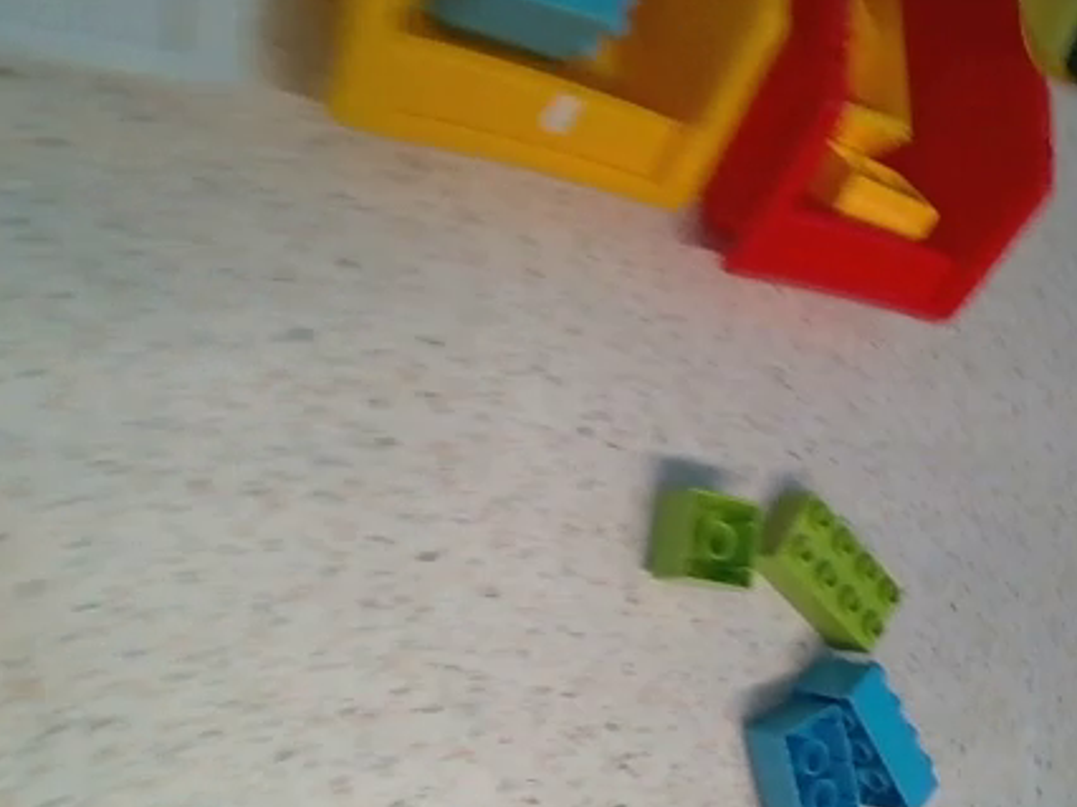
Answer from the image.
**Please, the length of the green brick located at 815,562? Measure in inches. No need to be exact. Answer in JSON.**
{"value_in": 3}

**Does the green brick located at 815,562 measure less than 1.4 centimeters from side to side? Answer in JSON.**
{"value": false}

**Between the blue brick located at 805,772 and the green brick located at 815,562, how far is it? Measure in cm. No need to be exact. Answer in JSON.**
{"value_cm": 8}

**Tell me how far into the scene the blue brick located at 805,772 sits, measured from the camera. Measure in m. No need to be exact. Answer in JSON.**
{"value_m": 0.37}

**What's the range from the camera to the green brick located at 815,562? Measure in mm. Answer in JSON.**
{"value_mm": 375}

